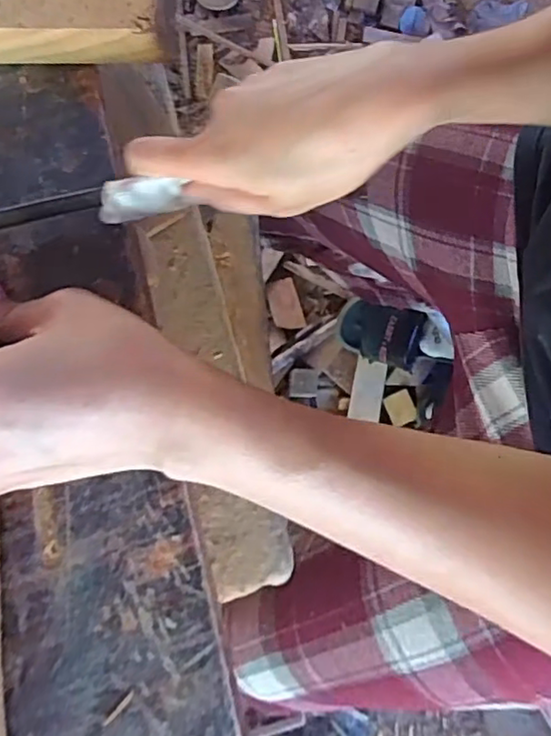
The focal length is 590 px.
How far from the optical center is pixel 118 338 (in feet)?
0.90

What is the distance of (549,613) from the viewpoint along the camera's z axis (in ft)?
0.90

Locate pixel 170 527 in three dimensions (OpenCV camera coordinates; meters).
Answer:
(-0.042, 0.059, 0.316)

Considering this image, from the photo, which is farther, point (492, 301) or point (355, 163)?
point (492, 301)

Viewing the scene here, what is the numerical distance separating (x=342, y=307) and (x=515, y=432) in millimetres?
592

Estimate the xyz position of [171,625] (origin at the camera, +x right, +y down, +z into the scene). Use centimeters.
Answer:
(-3.9, 9.6, 31.5)

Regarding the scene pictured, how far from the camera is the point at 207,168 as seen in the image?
0.26 metres

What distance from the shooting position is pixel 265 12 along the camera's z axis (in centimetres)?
100.6

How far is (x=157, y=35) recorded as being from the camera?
0.941 feet

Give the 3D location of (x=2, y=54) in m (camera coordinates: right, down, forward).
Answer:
(-0.148, -0.170, 0.304)

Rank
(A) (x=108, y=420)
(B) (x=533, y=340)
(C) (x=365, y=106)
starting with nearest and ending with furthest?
1. (C) (x=365, y=106)
2. (A) (x=108, y=420)
3. (B) (x=533, y=340)

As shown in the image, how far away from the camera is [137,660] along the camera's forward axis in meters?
0.32

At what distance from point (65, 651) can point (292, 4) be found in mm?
1048

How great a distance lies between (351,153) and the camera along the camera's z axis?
23.0 centimetres

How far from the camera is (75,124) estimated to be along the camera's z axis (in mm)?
317

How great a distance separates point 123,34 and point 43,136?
2.88 inches

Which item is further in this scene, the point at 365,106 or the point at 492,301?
the point at 492,301

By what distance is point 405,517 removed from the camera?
0.28m

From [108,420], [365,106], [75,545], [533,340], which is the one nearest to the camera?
[365,106]

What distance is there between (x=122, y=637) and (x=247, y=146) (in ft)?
0.70

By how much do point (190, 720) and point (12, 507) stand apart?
11.6cm

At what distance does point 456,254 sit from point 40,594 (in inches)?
12.47
